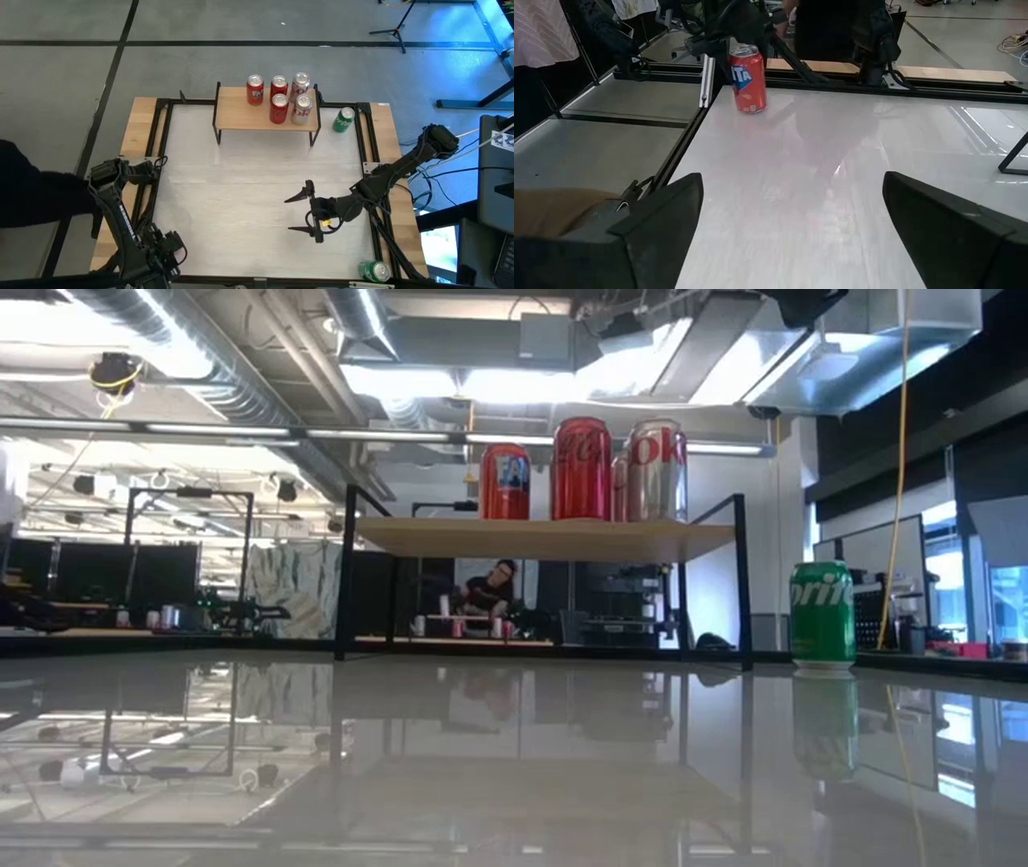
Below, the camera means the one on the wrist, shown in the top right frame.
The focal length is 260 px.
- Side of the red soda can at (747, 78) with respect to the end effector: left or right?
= left
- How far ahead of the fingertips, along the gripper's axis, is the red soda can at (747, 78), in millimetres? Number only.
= 403
